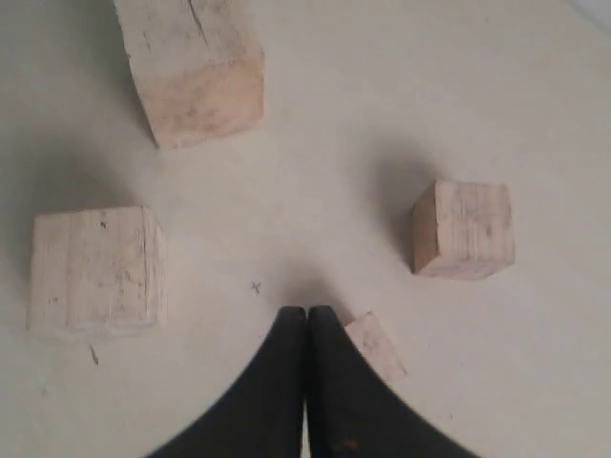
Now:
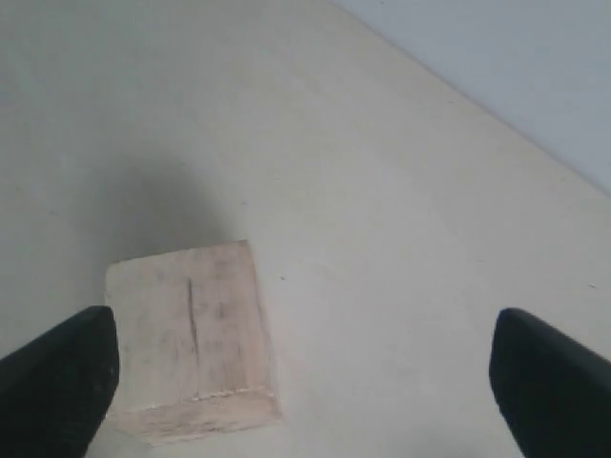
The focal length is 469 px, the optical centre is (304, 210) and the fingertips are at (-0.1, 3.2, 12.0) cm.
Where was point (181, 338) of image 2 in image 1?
[188, 26]
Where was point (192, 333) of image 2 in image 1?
[196, 22]
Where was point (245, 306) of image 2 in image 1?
[235, 3]
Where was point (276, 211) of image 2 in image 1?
out of view
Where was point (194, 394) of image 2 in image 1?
[208, 60]
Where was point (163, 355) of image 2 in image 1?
[177, 37]
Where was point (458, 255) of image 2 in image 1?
out of view
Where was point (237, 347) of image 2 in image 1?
[235, 31]
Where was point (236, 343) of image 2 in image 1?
[233, 28]
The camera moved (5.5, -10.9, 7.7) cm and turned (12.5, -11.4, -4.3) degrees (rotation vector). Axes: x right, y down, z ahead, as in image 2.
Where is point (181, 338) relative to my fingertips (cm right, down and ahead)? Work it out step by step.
In image 1: (188, 26)
Lens distortion: small
With the camera's turn undone = (188, 26) rotated by (-12.5, 11.4, 4.3) degrees = (297, 136)
Disparity in y = 136 - 338 = -202 px
Pixels from centre = 136 - 210 = -74 px
Depth = (focal length × move down - pixels from centre × move ahead) / disparity = (469 × (-10.9) - (-74) × 7.7) / (-202) = (-5112.1 - (-569.8)) / (-202) = -4542.3 / (-202) = 22.5 cm
Right of the camera = (x - centre x) × depth / focal length = (181 - 304) × 22.5 / 469 = -5.9 cm
Down from the camera = (y - centre y) × depth / focal length = (338 - 210) × 22.5 / 469 = 6.1 cm
Offset = (right, down, depth) - fingertips = (-5.9, 6.1, 22.5) - (-0.1, 3.2, 12.0) = (-5.8, 2.9, 10.5) cm
Between the fingers? no
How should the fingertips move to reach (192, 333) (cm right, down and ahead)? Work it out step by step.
In image 1: (196, 22)
Lens distortion: small
With the camera's turn undone = (196, 22) rotated by (-12.5, 11.4, 4.3) degrees = (304, 132)
Disparity in y = 132 - 333 = -201 px
Pixels from centre = 132 - 210 = -78 px
Depth = (focal length × move down - pixels from centre × move ahead) / disparity = (469 × (-10.9) - (-78) × 7.7) / (-201) = (-5112.1 - (-600.6)) / (-201) = -4511.5 / (-201) = 22.4 cm
Right of the camera = (x - centre x) × depth / focal length = (192 - 304) × 22.4 / 469 = -5.3 cm
Down from the camera = (y - centre y) × depth / focal length = (333 - 210) × 22.4 / 469 = 5.9 cm
Offset = (right, down, depth) - fingertips = (-5.3, 5.9, 22.4) - (-0.1, 3.2, 12.0) = (-5.2, 2.7, 10.4) cm
Between the fingers? no
